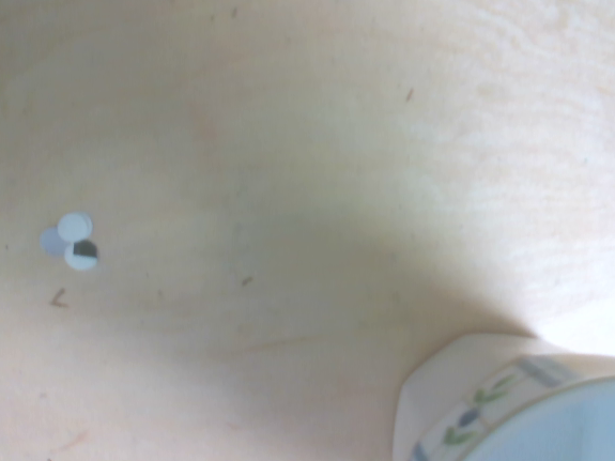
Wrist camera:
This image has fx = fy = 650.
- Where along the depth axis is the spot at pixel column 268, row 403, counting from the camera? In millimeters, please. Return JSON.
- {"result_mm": 182}
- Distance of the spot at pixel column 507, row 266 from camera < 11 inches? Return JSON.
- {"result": true}
